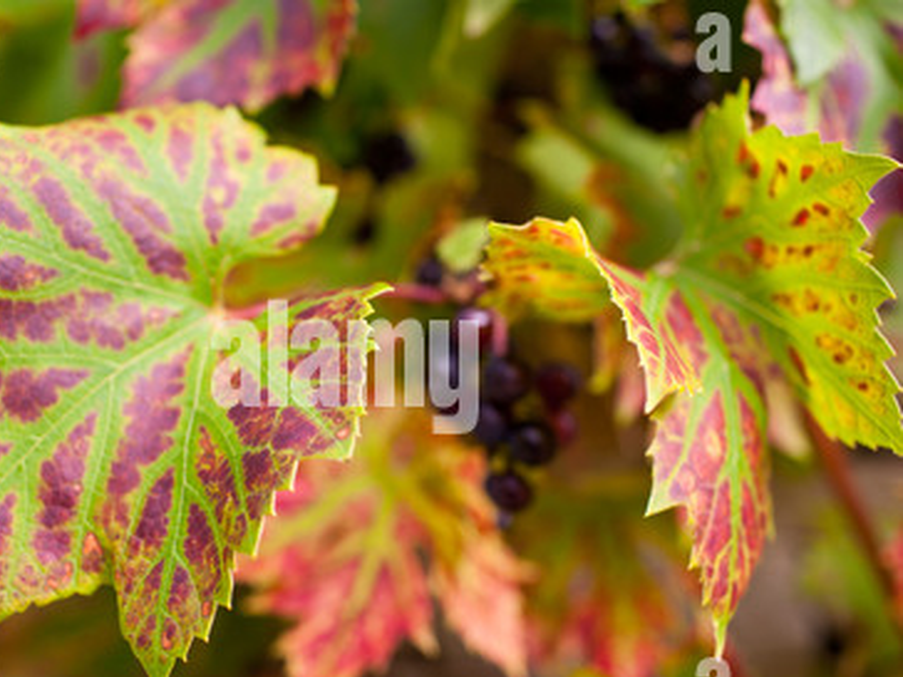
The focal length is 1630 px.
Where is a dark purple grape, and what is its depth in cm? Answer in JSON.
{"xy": [445, 375], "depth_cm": 34.4}
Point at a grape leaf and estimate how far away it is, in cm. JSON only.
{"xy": [93, 368], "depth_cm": 31.1}
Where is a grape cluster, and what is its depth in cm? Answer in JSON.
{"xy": [509, 405], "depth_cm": 33.8}
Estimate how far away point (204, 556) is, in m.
0.30
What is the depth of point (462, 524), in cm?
39.6
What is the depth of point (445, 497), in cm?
40.0
